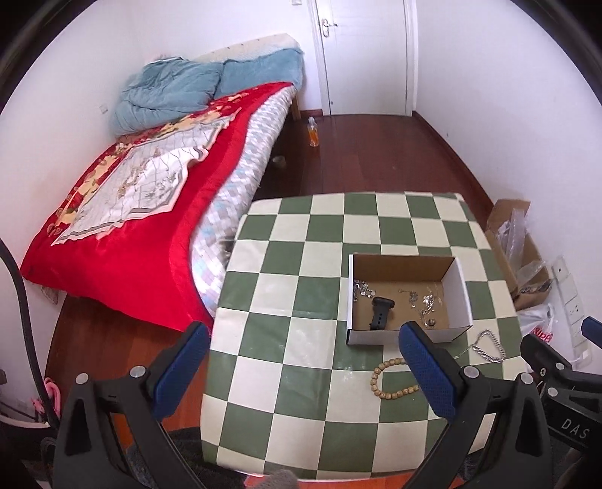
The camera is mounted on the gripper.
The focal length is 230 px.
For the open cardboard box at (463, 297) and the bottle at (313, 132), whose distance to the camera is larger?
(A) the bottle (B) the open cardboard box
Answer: (A)
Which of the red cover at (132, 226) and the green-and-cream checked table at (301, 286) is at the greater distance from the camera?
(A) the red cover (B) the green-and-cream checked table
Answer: (A)
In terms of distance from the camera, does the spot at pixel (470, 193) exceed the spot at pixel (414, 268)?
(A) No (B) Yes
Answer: (B)
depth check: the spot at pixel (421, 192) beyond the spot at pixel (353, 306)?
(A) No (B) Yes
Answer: (B)
